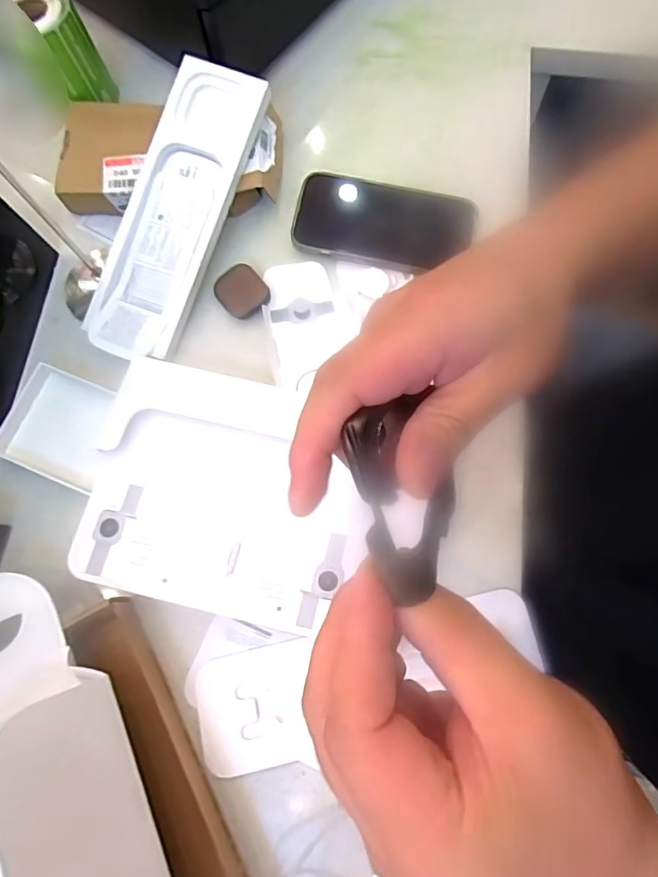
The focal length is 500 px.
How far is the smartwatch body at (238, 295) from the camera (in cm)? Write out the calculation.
Opposite edges: (225, 271), (258, 311)
Real size ≈ 4.2 cm
Size in pixels = √((258 - 225)² + (311 - 271)²) = 52 px
Distance from the camera = focal length · real size / size in pixels = 500 · 4.2 / 52 = 40.4 cm
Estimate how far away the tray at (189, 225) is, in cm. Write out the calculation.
Opposite edges: (230, 70), (121, 359)
Real size ≈ 24.5 cm
Size in pixels = √((230 - 121)² + (359 - 70)²) = 309 px
Distance from the camera = focal length · real size / size in pixels = 500 · 24.5 / 309 = 39.6 cm
